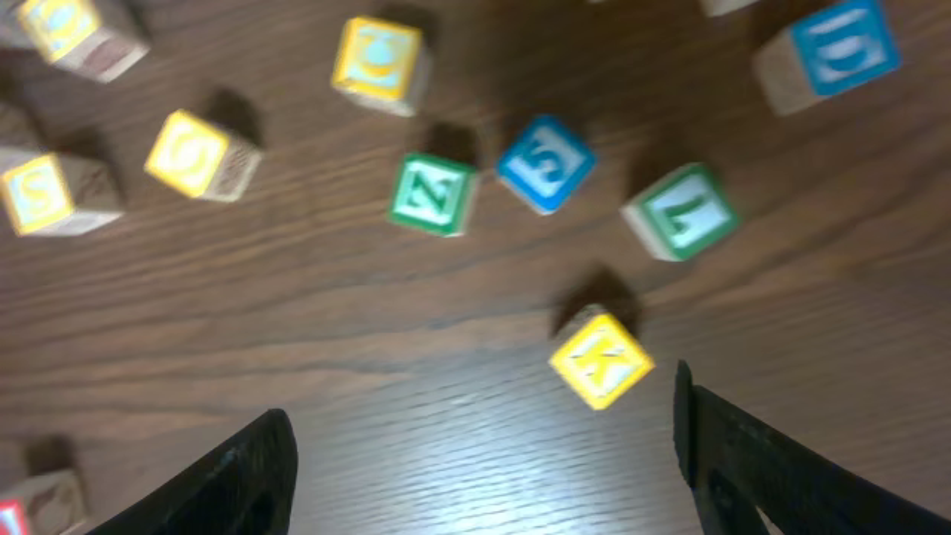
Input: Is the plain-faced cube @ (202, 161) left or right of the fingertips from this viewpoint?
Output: left
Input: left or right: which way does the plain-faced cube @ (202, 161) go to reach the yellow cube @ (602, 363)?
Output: right
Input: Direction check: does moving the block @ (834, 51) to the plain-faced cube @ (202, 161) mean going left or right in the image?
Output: left
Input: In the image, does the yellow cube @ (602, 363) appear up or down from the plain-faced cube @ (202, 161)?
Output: down
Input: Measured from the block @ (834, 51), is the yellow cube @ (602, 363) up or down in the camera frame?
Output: down
